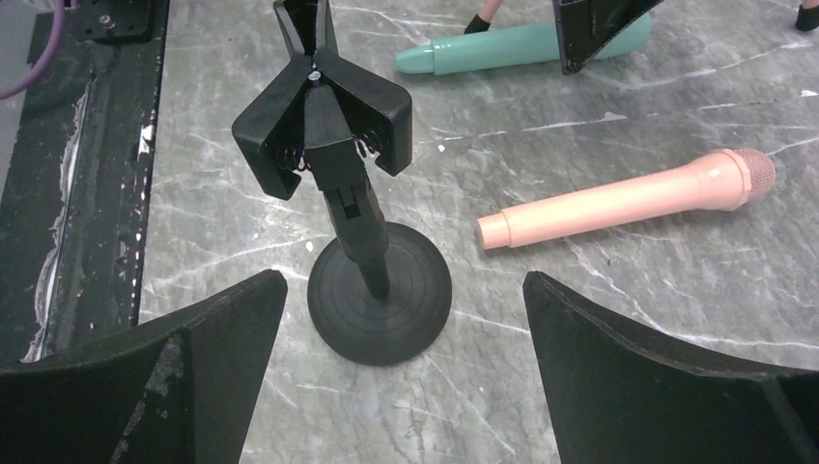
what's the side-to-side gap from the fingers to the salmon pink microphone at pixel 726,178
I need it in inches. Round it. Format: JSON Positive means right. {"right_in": 10}
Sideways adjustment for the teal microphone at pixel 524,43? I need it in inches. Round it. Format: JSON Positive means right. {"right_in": 4}
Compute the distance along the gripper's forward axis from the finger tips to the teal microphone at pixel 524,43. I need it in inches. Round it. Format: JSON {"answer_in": 11}
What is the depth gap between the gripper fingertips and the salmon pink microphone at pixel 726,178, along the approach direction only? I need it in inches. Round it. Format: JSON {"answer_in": 6}
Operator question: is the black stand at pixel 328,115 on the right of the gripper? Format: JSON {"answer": false}
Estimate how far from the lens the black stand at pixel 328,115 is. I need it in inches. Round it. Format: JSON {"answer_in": 5}
